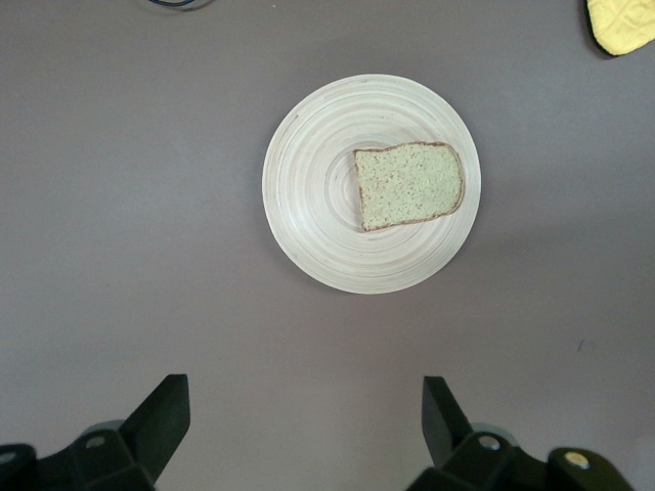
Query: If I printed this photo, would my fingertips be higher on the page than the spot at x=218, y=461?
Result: yes
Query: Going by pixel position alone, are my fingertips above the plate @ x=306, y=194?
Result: no
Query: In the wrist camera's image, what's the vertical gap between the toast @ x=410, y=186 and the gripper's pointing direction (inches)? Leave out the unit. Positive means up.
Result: +5
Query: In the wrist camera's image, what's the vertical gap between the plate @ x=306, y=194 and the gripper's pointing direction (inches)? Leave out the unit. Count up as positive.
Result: +4
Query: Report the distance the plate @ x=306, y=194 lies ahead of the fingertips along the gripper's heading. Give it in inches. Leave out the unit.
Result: 17
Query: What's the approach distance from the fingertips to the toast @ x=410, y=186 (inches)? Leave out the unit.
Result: 16
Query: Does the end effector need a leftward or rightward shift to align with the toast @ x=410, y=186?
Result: right
